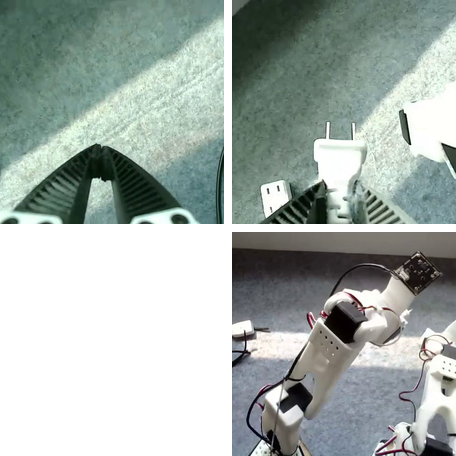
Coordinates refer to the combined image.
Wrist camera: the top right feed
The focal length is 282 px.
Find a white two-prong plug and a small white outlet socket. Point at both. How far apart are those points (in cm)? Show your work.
White two-prong plug: at (339, 157), depth ≈ 13.4 cm
Small white outlet socket: at (275, 196), depth ≈ 31.9 cm
Gap across the image ≈ 9.0 cm
Depth gap = 31.9 - 13.4 = 18.5 cm
Total distance = √(gap across the image² + depth gap²) = √(9.0² + 18.5²) = 20.6 cm
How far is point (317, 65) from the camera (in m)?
0.390
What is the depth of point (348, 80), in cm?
37.6
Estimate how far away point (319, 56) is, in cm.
39.4
